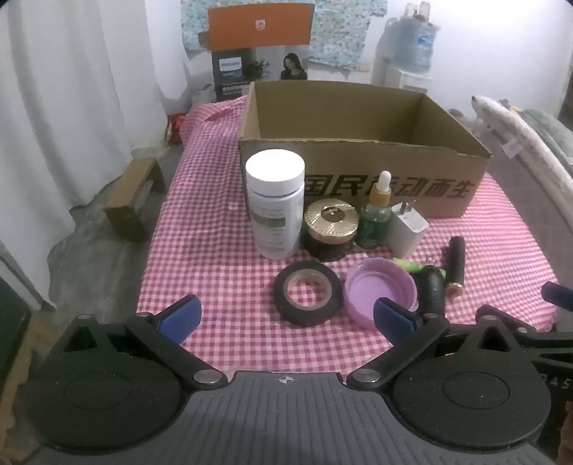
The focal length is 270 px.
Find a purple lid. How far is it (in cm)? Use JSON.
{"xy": [375, 278], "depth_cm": 26.6}
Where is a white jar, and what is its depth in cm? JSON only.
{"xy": [275, 171], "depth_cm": 21.7}
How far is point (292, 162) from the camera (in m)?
0.226
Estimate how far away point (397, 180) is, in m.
0.280
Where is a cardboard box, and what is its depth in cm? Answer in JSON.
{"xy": [349, 131], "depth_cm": 44.7}
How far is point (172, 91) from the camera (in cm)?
130.6
